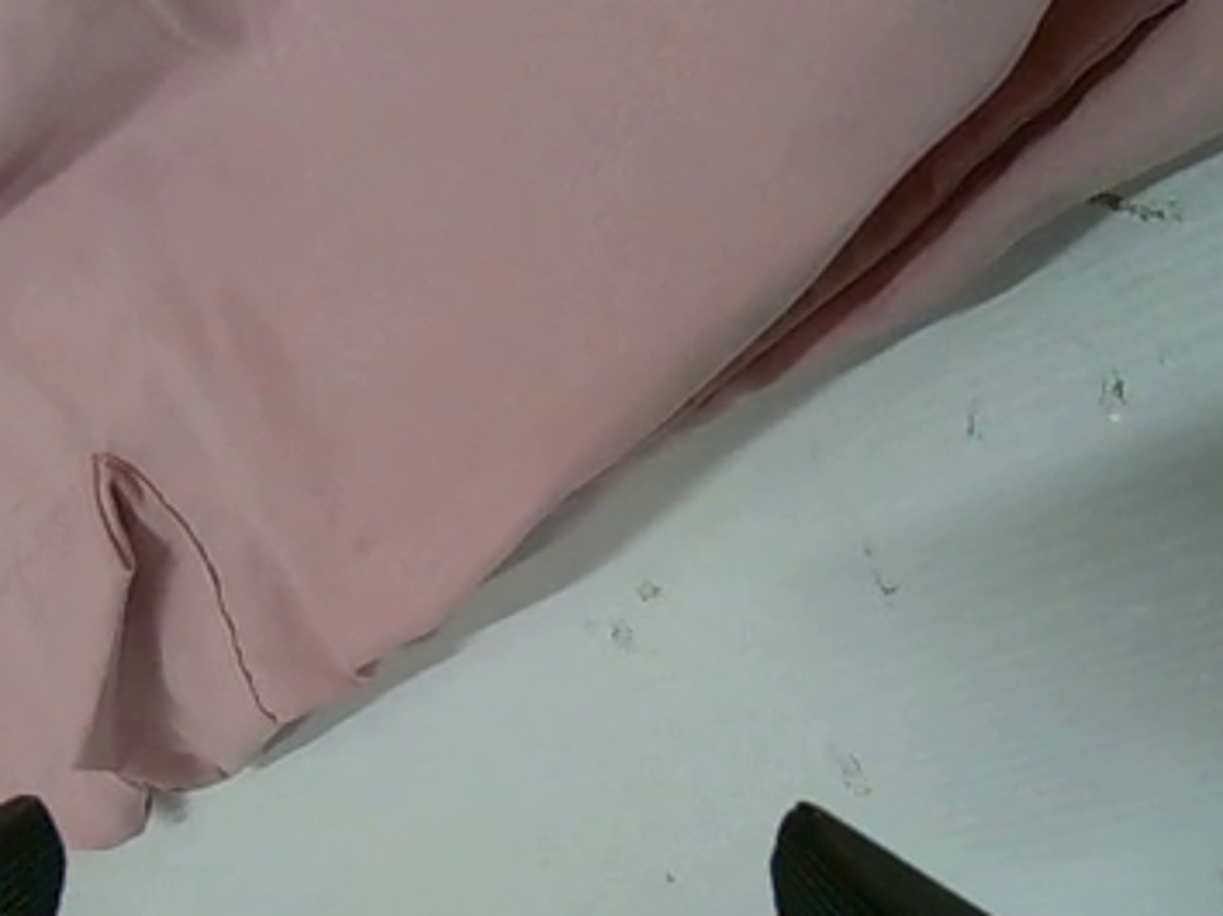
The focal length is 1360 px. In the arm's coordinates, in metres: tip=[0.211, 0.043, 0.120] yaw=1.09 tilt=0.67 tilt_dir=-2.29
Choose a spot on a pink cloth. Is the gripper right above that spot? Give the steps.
Pink cloth: pixel (67, 260)
Going straight down, the gripper lands at: (863, 393)
Error right in the image ≈ -0.182 m
Error up in the image ≈ -0.026 m (as if seen from straight overhead; perspective puts the point's pixel above the landing spot)
Image right, in the arm's axes = (cos(yaw), sin(yaw)) = (cos(1.09), sin(1.09)) = (0.462, 0.887)
Image up, in the arm's axes = (-sin(yaw), cos(yaw)) = (-0.887, 0.462)
Move = error right × image right + error up × image up = -0.182 × (0.462, 0.887) + (-0.026) × (-0.887, 0.462) = (-0.061, -0.173) m
Goal = tip + move = (0.211, 0.043) + (-0.061, -0.173) = (0.150, -0.130) m
Length of the move = √((-0.061)² + (-0.173)²) = 0.183 m
Lined up (within 0.02 m)? 0.183 ≥ 0.02, so no
